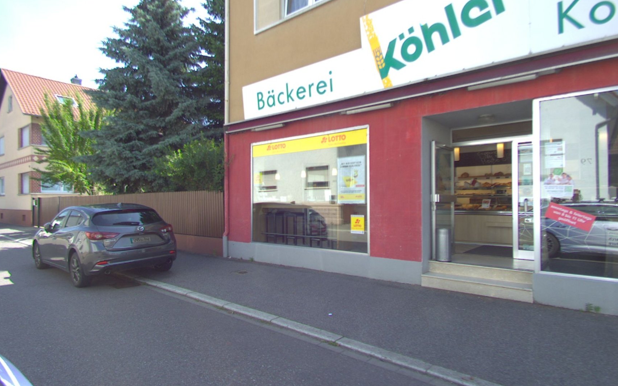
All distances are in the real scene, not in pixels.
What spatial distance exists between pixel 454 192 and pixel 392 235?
56.0 inches

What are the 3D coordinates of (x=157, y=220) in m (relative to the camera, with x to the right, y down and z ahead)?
(-2.90, 0.52, 6.78)

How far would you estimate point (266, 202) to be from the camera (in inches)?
324

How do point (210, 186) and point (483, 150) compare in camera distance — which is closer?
point (210, 186)

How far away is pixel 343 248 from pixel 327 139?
2.09m

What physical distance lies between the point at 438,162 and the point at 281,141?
329 cm

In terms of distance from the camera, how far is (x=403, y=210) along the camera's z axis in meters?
6.02

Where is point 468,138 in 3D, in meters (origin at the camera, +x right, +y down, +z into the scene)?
(2.89, -0.97, 6.67)

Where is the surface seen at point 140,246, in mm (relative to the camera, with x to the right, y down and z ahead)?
(-3086, 948, 6498)

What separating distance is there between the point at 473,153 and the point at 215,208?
21.1 feet

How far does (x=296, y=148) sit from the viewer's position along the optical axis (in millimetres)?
7530

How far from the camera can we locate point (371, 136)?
6.42 metres

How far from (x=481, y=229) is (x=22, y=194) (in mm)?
26145

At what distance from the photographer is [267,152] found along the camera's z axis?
8086 mm

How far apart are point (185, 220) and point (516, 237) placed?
8173 millimetres

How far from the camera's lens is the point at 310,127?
287 inches

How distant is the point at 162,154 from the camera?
1110 centimetres

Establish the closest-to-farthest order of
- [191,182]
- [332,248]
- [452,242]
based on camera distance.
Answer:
[452,242] < [332,248] < [191,182]

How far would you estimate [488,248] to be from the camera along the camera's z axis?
7297 mm

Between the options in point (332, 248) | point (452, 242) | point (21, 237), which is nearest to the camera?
point (452, 242)

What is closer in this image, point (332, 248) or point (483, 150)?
point (332, 248)

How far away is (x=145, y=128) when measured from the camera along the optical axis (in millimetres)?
11572

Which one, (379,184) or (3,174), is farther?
(3,174)
